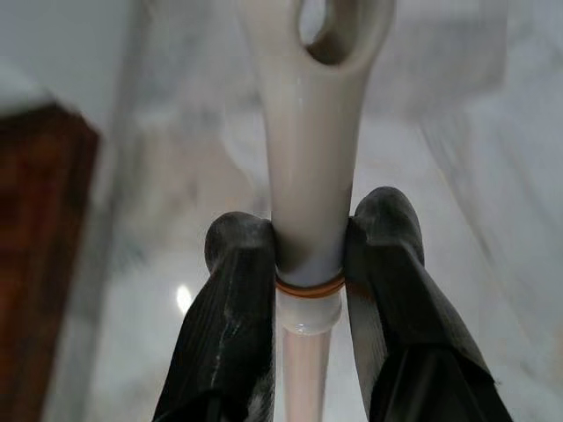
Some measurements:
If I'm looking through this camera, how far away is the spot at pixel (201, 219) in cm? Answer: 87.4 cm.
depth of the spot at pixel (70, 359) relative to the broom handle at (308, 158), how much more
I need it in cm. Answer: 72.2 cm.
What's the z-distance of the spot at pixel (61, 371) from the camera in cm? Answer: 78.0 cm.
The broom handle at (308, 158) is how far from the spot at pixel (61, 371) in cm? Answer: 93.5 cm.
